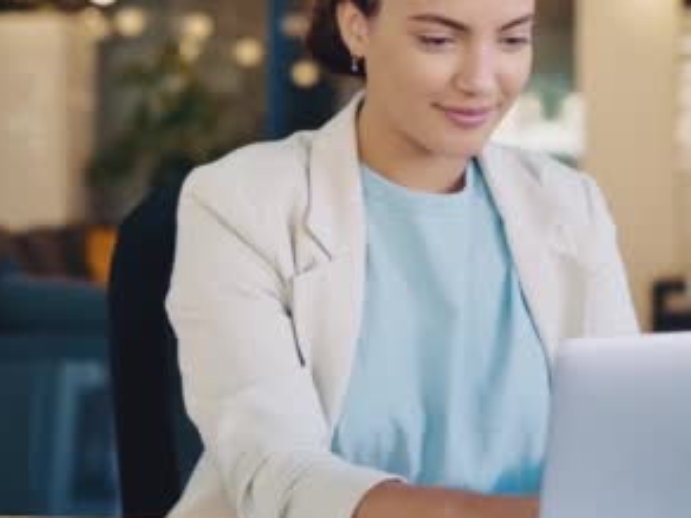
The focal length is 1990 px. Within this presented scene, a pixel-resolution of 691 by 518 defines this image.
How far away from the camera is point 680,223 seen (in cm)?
1277

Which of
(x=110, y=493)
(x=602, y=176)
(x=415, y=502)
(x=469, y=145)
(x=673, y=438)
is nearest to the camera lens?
(x=673, y=438)

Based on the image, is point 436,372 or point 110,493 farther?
point 110,493

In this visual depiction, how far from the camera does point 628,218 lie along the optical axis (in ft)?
41.9

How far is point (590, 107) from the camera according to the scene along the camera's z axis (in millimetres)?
12891

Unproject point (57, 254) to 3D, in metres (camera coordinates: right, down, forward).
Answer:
(-1.71, -0.03, 11.94)

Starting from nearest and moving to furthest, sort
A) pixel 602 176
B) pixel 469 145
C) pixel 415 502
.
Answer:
pixel 415 502 < pixel 469 145 < pixel 602 176

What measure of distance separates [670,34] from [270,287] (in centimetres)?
1099

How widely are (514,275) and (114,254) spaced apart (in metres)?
0.46

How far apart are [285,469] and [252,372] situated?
16 centimetres

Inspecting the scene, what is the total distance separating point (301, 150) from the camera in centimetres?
221

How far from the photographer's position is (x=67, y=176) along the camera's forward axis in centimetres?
1385

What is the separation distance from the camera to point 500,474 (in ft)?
6.95

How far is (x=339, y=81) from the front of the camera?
15824mm

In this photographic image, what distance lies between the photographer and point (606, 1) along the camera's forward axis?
12802 millimetres

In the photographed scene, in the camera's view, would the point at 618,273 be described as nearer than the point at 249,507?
No

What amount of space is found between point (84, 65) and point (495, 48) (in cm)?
1251

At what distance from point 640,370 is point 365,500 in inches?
15.9

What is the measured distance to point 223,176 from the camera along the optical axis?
2.13 metres

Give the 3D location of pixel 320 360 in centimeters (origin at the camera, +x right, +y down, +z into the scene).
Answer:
(-3, 11, 206)

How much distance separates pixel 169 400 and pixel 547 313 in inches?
17.1

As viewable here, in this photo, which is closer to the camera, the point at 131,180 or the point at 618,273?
the point at 618,273

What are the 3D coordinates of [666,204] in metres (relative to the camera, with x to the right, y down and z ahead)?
(2.07, -0.35, 12.81)
